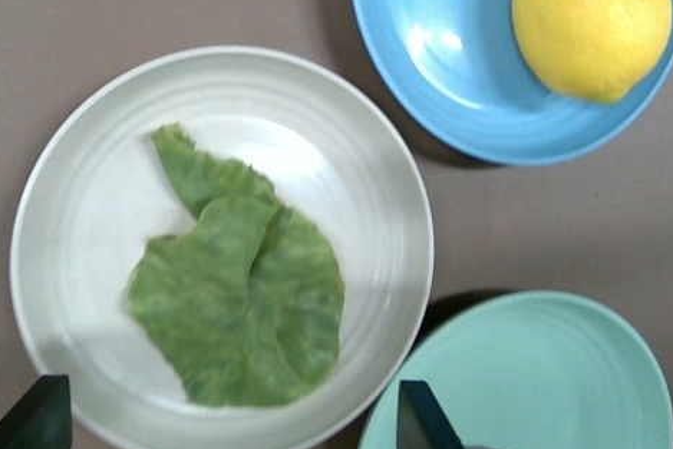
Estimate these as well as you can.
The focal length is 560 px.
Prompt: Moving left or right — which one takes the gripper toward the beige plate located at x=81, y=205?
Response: Left.

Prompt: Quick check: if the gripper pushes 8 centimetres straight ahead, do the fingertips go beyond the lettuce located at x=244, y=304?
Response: Nope.

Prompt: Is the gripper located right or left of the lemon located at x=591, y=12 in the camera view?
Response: Left.

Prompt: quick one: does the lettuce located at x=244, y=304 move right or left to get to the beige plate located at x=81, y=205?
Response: Left.

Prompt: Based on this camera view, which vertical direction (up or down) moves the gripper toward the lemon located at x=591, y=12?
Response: Up.

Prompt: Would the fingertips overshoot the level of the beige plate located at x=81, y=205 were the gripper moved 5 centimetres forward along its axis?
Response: Nope.

